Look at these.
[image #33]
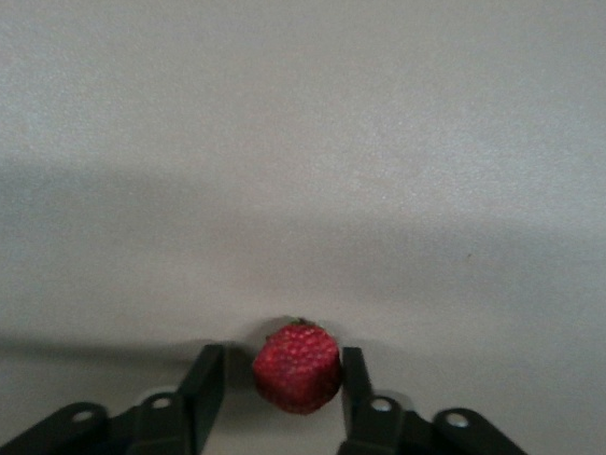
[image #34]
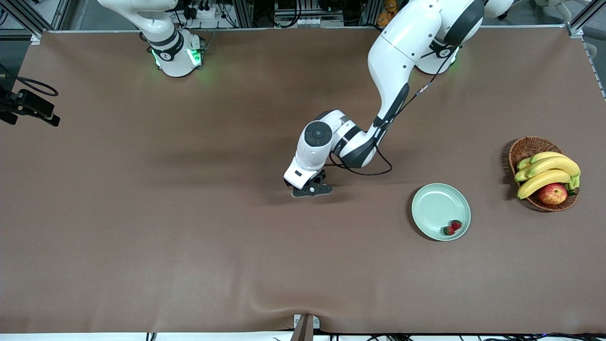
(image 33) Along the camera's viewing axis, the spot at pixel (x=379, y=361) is 166 mm out.
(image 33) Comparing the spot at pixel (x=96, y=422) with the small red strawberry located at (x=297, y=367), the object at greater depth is the small red strawberry located at (x=297, y=367).
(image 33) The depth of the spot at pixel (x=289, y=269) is 158 mm.
